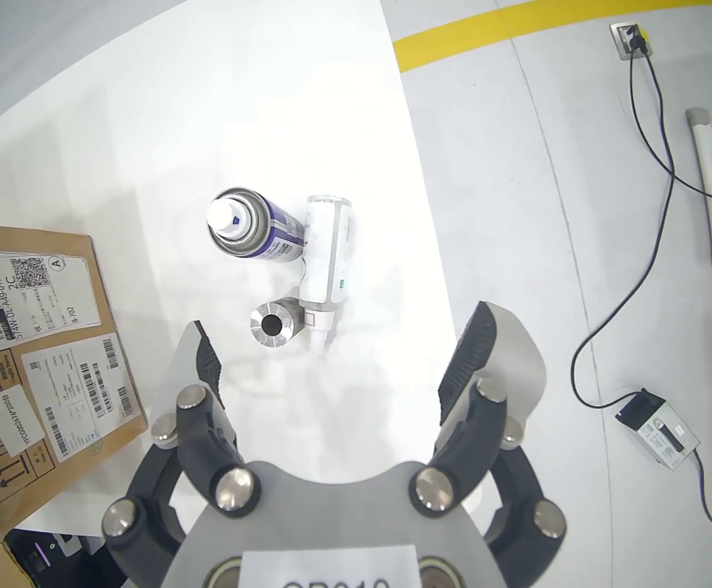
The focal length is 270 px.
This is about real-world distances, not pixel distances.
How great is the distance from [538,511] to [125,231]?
38.1 centimetres

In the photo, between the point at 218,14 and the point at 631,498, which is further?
the point at 631,498

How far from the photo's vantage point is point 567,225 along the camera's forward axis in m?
0.769

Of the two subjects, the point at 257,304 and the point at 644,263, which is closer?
the point at 257,304

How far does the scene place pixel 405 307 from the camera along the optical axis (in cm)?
26.0

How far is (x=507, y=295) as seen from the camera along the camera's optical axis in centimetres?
79.9

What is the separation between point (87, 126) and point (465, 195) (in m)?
0.821

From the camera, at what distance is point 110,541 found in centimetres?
5.6

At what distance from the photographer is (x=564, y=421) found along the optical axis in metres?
0.799

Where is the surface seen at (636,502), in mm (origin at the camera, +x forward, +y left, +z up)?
(788, -939, -711)

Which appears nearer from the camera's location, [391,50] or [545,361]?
[391,50]

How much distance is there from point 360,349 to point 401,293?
69 millimetres

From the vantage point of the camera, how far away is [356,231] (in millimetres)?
257

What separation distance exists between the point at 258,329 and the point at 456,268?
71.0 centimetres

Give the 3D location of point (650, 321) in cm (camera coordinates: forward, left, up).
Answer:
(75.6, -89.7, -9.9)

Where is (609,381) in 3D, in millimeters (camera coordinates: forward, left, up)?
(777, -778, -285)

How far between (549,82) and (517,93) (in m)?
0.105

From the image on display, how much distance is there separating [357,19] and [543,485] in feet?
3.986

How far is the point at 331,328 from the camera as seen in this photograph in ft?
0.822

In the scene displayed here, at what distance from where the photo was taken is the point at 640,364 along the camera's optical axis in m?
0.764

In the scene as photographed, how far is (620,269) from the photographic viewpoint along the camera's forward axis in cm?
75.9
